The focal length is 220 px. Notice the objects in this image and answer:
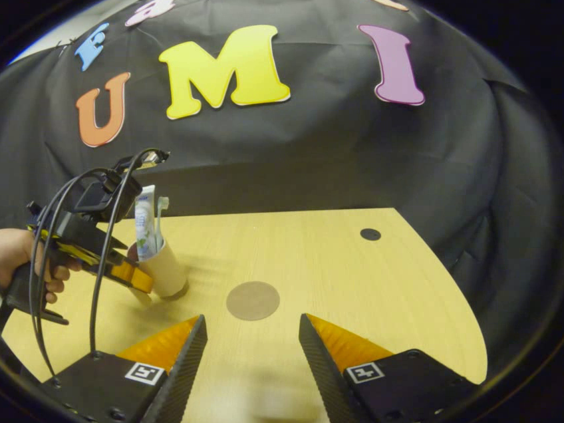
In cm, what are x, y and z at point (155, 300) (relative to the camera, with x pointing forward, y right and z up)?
(34.9, -25.8, -21.0)

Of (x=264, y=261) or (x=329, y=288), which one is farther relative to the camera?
(x=264, y=261)

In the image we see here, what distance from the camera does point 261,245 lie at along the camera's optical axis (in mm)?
515

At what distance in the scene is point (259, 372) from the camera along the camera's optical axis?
224 millimetres

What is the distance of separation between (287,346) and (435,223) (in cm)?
63.8

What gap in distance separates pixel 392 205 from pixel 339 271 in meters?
0.342

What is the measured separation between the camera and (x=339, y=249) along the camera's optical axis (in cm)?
47.9

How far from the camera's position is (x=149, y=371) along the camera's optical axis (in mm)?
53

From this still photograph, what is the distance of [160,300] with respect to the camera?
0.352 meters

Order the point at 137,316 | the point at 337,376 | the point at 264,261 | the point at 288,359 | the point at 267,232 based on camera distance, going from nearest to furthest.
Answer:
1. the point at 337,376
2. the point at 288,359
3. the point at 137,316
4. the point at 264,261
5. the point at 267,232

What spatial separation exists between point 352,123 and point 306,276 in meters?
0.433

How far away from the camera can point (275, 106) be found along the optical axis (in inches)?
19.30

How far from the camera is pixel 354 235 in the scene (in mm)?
524

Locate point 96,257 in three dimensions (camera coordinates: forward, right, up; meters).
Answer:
(0.168, -0.209, -0.056)

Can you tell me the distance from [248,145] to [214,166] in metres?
0.123

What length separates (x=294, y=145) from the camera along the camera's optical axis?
0.539 metres

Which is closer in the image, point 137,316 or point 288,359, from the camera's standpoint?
point 288,359

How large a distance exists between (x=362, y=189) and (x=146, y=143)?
0.697 meters

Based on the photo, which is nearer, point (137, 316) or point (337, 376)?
point (337, 376)

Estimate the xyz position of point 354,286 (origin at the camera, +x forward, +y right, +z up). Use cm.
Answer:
(37.3, 14.4, -16.0)

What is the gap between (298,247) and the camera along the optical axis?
19.72 inches

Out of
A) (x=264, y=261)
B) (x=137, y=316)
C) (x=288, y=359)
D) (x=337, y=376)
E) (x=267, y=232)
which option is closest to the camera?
(x=337, y=376)

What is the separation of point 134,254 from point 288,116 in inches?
19.73
